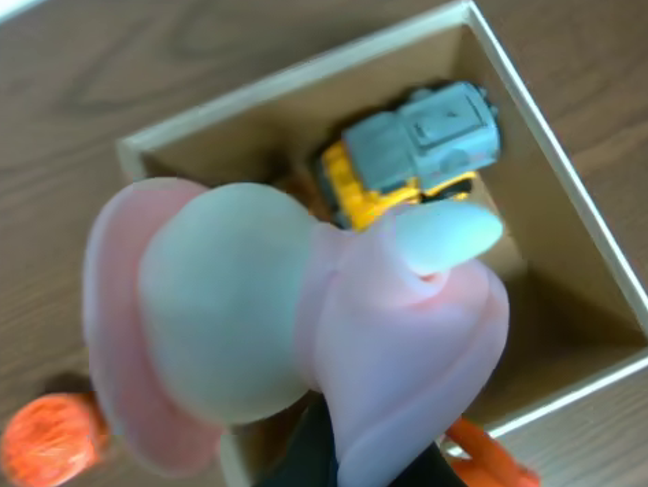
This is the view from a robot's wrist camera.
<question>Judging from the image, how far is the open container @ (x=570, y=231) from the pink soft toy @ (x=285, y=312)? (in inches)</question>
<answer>6.6 inches.</answer>
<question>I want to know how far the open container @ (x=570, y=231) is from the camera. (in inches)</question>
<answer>7.9 inches.</answer>
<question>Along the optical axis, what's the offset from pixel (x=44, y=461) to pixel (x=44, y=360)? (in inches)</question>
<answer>1.6 inches.</answer>
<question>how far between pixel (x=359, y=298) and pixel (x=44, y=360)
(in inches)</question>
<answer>12.3 inches.</answer>
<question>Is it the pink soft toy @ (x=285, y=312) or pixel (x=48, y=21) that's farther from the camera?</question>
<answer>Pixel (x=48, y=21).</answer>
